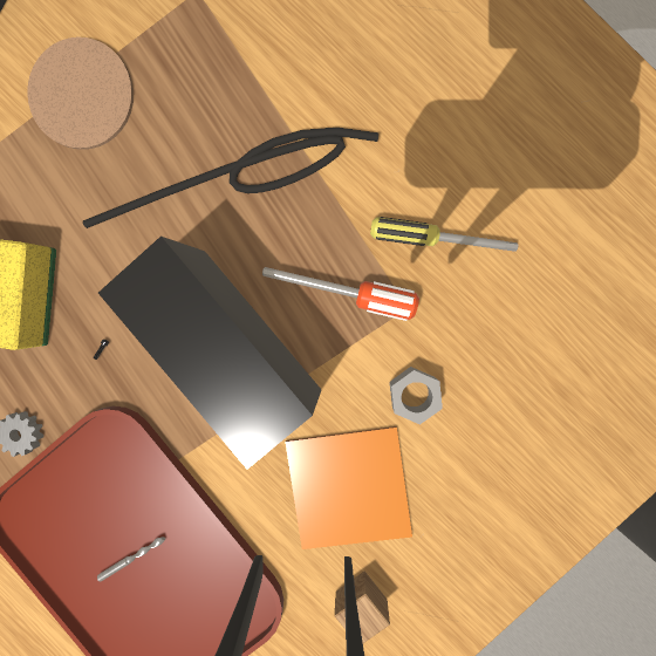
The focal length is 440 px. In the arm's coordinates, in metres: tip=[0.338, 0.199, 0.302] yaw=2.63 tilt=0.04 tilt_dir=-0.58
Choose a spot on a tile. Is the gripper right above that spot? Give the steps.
Tile: pixel (349, 487)
Spot straight below the gripper: (335, 396)
Gap right in the picture ≈ 0.012 m
Gap up in the picture ≈ -0.079 m
Picture right, in the arm's axes = (cos(yaw), sin(yaw)) = (cos(2.63), sin(2.63)) = (-0.872, 0.490)
Picture up, in the arm's axes = (-sin(yaw), cos(yaw)) = (-0.490, -0.872)
Move = gap right × picture right + gap up × picture up = 0.012 × (-0.872, 0.490) + (-0.079) × (-0.490, -0.872) = (0.028, 0.075) m
Goal = tip + move = (0.338, 0.199) + (0.028, 0.075) = (0.366, 0.274) m
Distance to move = √(0.028² + 0.075²) = 0.080 m
Lined up (within 0.02 m)? 0.080 ≥ 0.02, so no
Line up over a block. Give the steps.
Block: pixel (213, 347)
Spot straight below the gripper: (335, 396)
Gap right in the picture ≈ -0.078 m
Gap up in the picture ≈ 0.050 m
Picture right, in the arm's axes = (cos(yaw), sin(yaw)) = (cos(2.63), sin(2.63)) = (-0.872, 0.490)
Picture up, in the arm's axes = (-sin(yaw), cos(yaw)) = (-0.490, -0.872)
Move = gap right × picture right + gap up × picture up = -0.078 × (-0.872, 0.490) + 0.050 × (-0.490, -0.872) = (0.044, -0.082) m
Goal = tip + move = (0.338, 0.199) + (0.044, -0.082) = (0.382, 0.117) m
Distance to move = √(0.044² + (-0.082)²) = 0.093 m
Lined up already (within 0.02 m)? 0.093 ≥ 0.02, so no
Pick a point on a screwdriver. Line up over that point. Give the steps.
Screwdriver: pixel (368, 294)
Spot straight below the gripper: (335, 396)
Gap right in the picture ≈ 0.027 m
Gap up in the picture ≈ 0.086 m
Picture right, in the arm's axes = (cos(yaw), sin(yaw)) = (cos(2.63), sin(2.63)) = (-0.872, 0.490)
Picture up, in the arm's axes = (-sin(yaw), cos(yaw)) = (-0.490, -0.872)
Move = gap right × picture right + gap up × picture up = 0.027 × (-0.872, 0.490) + 0.086 × (-0.490, -0.872) = (-0.066, -0.062) m
Goal = tip + move = (0.338, 0.199) + (-0.066, -0.062) = (0.272, 0.137) m
Distance to move = √((-0.066)² + (-0.062)²) = 0.091 m
Lined up already (within 0.02 m)? 0.091 ≥ 0.02, so no
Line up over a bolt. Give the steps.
Bolt: pixel (101, 348)
Spot straight below the gripper: (335, 396)
Gap right in the picture ≈ -0.203 m
Gap up in the picture ≈ 0.041 m
Picture right, in the arm's axes = (cos(yaw), sin(yaw)) = (cos(2.63), sin(2.63)) = (-0.872, 0.490)
Picture up, in the arm's axes = (-sin(yaw), cos(yaw)) = (-0.490, -0.872)
Move = gap right × picture right + gap up × picture up = -0.203 × (-0.872, 0.490) + 0.041 × (-0.490, -0.872) = (0.157, -0.135) m
Goal = tip + move = (0.338, 0.199) + (0.157, -0.135) = (0.495, 0.064) m
Distance to move = √(0.157² + (-0.135)²) = 0.207 m
Lined up already (within 0.02 m)? 0.207 ≥ 0.02, so no
